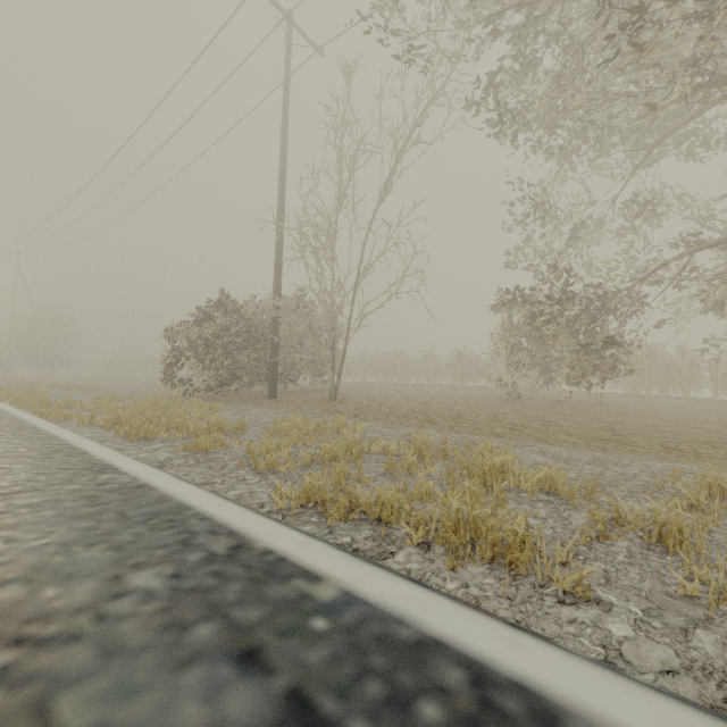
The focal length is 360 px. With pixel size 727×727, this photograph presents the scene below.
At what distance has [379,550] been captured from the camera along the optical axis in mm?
1623

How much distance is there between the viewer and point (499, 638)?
949mm

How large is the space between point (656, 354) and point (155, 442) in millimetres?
14161

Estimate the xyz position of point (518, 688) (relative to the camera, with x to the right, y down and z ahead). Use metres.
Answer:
(0.34, 0.71, 0.79)

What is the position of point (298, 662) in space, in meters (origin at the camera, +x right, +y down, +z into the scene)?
(-0.15, 0.69, 0.84)

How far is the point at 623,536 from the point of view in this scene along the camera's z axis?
1806mm

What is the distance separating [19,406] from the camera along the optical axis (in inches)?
250

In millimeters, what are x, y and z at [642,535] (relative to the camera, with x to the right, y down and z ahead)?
(1426, 880, 1858)

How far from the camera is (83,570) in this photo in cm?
119

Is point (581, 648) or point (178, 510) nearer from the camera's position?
point (581, 648)

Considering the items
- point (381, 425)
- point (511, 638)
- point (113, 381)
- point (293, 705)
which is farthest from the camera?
point (113, 381)

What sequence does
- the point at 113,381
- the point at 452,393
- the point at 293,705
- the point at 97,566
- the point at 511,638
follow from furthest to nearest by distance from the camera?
the point at 113,381, the point at 452,393, the point at 97,566, the point at 511,638, the point at 293,705

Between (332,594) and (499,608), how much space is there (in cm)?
58

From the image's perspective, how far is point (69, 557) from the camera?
127 centimetres

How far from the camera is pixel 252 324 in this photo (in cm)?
1317

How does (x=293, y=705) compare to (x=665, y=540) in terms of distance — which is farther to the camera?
(x=665, y=540)

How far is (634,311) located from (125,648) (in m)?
9.69

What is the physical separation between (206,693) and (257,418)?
526cm

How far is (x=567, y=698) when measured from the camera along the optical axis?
0.77m

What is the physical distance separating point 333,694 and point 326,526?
1.14 m

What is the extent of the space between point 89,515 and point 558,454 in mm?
3666

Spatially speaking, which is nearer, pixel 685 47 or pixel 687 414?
pixel 685 47

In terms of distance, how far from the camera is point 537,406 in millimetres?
9188
